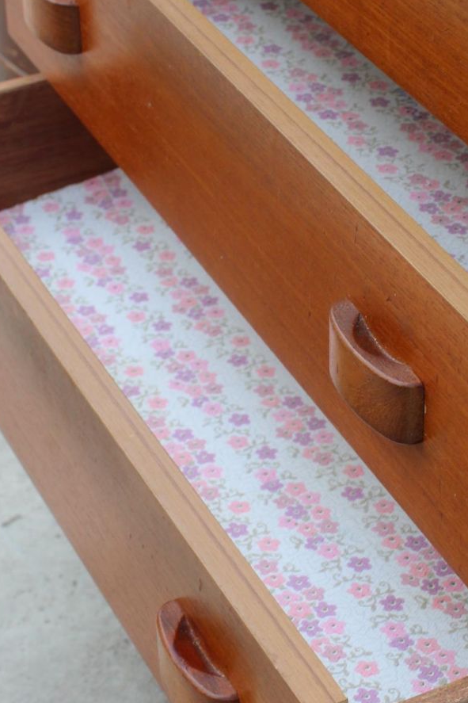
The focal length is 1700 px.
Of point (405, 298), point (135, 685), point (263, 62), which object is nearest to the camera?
point (405, 298)

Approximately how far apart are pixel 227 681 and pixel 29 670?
601 mm

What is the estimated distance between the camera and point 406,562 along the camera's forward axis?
0.98m

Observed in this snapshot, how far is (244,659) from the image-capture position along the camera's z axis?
83cm

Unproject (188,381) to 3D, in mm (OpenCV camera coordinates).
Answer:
(-30, 20, 1121)

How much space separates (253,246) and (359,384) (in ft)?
0.53

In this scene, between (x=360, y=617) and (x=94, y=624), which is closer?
(x=360, y=617)

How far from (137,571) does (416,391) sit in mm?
239

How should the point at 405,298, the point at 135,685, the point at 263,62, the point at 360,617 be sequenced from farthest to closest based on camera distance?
the point at 135,685, the point at 263,62, the point at 360,617, the point at 405,298

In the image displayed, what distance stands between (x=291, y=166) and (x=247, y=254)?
0.10 m

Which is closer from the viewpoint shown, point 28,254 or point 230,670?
point 230,670

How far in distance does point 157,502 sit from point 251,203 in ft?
0.57

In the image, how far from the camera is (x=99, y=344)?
3.83 ft

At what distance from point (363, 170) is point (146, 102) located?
156 mm

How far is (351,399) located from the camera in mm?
829

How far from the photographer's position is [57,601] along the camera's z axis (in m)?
1.50

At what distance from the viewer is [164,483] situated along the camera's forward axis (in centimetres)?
89

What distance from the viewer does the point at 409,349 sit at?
31.4 inches

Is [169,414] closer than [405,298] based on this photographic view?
No

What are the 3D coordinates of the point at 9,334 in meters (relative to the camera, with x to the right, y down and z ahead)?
(-0.14, -0.01, 1.07)

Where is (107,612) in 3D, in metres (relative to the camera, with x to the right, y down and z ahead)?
(-0.11, 0.23, 1.49)

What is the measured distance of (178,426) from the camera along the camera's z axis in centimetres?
109

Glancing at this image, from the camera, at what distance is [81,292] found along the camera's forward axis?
1219mm
